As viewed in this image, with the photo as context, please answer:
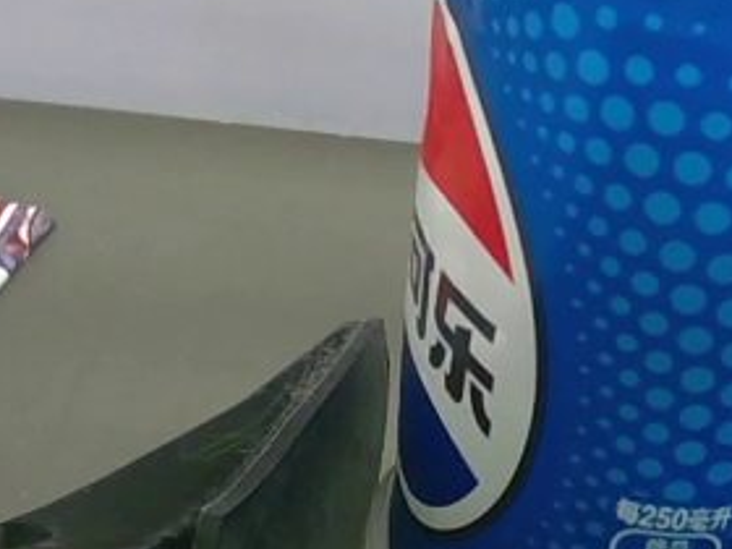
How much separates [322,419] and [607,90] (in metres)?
0.056

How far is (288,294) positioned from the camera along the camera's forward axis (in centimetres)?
72.6

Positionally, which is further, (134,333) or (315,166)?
(315,166)

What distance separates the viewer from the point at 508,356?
0.281ft

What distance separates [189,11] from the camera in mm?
834

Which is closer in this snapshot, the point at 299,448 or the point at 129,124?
the point at 299,448

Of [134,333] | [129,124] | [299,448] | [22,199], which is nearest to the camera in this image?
[299,448]

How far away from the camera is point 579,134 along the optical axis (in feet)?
0.239

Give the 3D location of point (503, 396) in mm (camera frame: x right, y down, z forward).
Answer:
(12, 10, 88)

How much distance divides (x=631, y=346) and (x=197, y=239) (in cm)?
69.9

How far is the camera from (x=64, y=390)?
0.663 m

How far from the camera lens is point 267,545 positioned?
0.094m

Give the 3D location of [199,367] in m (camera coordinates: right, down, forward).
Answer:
(-0.102, 0.058, 0.678)

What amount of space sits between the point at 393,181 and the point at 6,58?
339mm

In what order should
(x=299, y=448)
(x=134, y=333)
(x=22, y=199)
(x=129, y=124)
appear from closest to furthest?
(x=299, y=448) → (x=134, y=333) → (x=22, y=199) → (x=129, y=124)

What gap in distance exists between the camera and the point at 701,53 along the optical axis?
6.5cm

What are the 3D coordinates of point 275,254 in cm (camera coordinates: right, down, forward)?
(-6.2, -1.5, 75.3)

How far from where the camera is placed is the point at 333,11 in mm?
814

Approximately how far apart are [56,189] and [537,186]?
75.7 centimetres

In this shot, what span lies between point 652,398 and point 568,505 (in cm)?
1.4

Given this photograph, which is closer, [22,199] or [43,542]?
[43,542]

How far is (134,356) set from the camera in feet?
2.239
